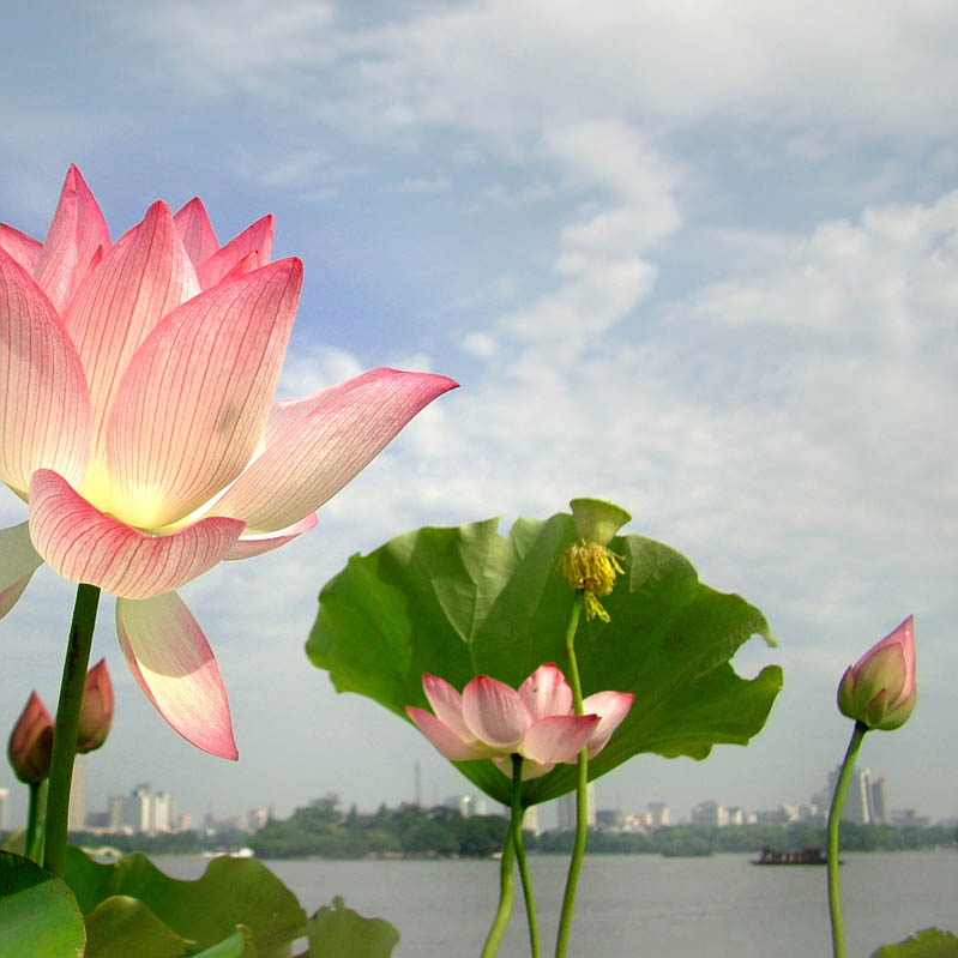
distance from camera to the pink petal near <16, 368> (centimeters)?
Roughly 51.5 cm from the viewpoint.

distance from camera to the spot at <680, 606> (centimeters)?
Roughly 97.8 cm from the viewpoint.

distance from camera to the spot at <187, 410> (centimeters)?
Roughly 51.8 cm from the viewpoint.

